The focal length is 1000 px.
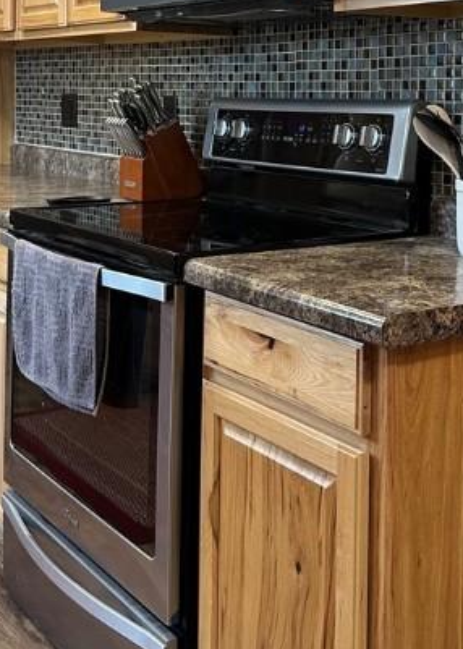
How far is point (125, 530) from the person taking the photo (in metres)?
1.84

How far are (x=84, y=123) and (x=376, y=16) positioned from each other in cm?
151

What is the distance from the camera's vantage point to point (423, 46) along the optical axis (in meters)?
1.99

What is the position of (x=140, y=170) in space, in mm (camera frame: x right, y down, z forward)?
(-225, -377, 2443)

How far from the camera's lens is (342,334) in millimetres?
1323

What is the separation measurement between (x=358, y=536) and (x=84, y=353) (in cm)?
72

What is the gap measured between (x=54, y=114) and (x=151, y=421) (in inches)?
82.0

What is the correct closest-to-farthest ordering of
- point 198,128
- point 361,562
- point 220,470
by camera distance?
point 361,562, point 220,470, point 198,128

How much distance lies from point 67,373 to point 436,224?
30.4 inches

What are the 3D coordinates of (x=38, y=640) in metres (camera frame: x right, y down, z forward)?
(-0.40, 0.65, 2.20)

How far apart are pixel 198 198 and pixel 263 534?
3.84 ft

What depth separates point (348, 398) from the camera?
4.39 ft

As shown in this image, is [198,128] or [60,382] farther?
[198,128]

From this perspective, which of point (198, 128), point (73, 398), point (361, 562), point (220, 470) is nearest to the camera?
point (361, 562)

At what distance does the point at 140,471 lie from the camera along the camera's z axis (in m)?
1.79

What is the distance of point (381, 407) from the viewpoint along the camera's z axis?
1.30 meters

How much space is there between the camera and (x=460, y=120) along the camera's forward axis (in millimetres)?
1921

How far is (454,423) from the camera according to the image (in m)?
1.37

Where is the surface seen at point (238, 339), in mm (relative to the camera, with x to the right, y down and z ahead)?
(11, 21, 1552)

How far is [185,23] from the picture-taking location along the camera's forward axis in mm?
2410

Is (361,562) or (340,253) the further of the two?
(340,253)

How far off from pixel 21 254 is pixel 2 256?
13.6 inches
